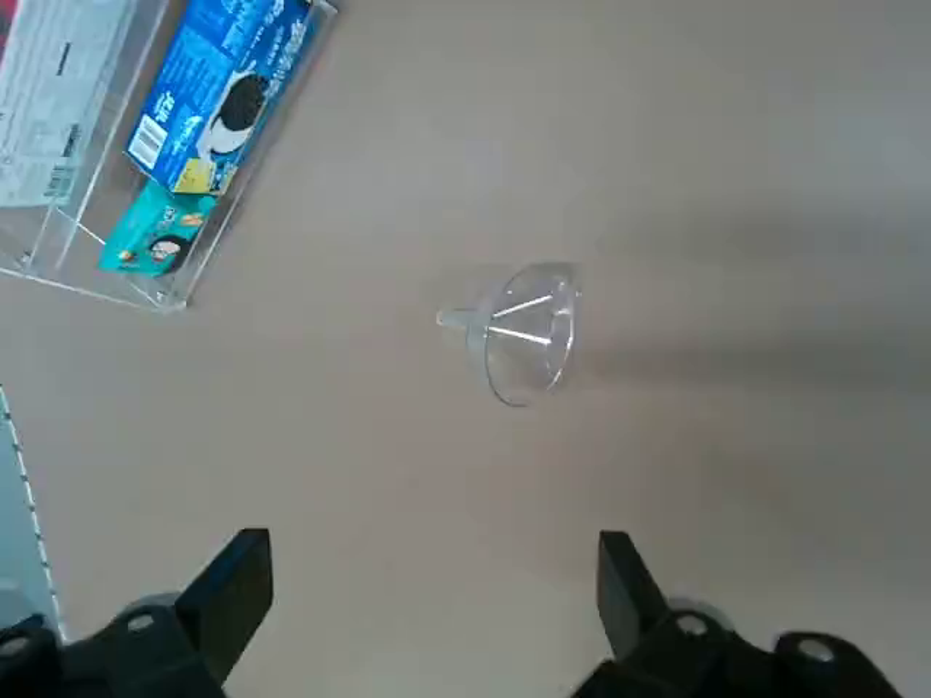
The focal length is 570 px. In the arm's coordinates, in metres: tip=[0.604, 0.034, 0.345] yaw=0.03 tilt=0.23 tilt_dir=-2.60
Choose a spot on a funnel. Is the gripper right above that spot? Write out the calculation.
Funnel: at (524, 339)
Where the gripper would land: (545, 322)
Gap right in the image: about -0.018 m
Gap up in the image: about -0.015 m
Image right, in the arm's axes = (cos(yaw), sin(yaw)) = (cos(0.03), sin(0.03)) = (1.000, 0.030)
Image up, in the arm's axes = (-sin(yaw), cos(yaw)) = (-0.030, 1.000)
Move = gap right * image right + gap up * image up = -0.018 * (1.000, 0.030) + (-0.015) * (-0.030, 1.000) = (-0.018, -0.016) m
Target = tip + move = (0.604, 0.034) + (-0.018, -0.016) = (0.586, 0.018) m
Distance to move = sqrt((-0.018)^2 + (-0.016)^2) = 0.024 m
Lined up (within 0.02 m)? 0.024 >= 0.02, so no
